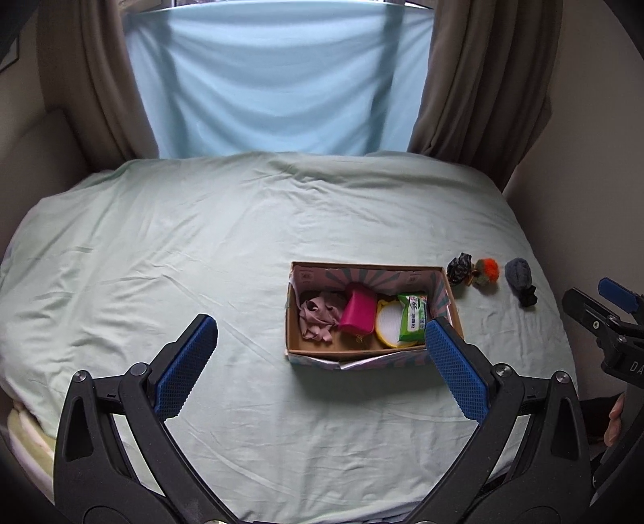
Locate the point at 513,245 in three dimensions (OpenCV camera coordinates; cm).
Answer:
(63.2, -0.7, 64.7)

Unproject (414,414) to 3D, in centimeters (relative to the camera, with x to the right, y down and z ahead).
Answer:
(17.4, 31.7, 37.3)

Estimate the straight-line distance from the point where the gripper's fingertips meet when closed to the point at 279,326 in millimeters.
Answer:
379

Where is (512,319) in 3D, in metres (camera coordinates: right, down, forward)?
(0.497, 0.187, 0.492)

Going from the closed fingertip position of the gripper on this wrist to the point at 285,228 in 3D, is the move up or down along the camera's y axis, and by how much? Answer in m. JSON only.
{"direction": "up", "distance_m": 0.084}

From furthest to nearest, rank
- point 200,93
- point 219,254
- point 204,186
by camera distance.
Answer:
point 200,93
point 204,186
point 219,254

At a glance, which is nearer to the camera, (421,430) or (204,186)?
(421,430)

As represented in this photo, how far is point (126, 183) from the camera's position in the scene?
2.337ft

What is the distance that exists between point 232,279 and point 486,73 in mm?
1092

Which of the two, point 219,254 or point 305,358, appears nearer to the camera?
point 305,358

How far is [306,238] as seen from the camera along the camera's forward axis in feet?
2.04

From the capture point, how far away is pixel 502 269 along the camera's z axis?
589 mm

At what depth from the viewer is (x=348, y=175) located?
0.75 metres

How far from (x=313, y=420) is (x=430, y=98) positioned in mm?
979

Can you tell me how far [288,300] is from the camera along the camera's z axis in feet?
1.34

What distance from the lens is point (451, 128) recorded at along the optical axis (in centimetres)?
75.8

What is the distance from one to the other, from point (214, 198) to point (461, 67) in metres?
0.91

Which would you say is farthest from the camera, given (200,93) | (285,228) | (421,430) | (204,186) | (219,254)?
(200,93)

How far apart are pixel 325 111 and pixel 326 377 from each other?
3.140 ft

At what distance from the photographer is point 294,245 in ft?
1.99

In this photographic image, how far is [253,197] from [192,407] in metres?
0.57

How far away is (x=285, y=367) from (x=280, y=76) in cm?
96.9

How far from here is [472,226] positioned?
2.240ft

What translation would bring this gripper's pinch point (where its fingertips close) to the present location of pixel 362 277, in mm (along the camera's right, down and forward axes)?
(77, 23, 356)

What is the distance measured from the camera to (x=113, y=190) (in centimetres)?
68.1

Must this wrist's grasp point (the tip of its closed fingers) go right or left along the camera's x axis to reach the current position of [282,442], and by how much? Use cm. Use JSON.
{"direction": "left", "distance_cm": 7.1}
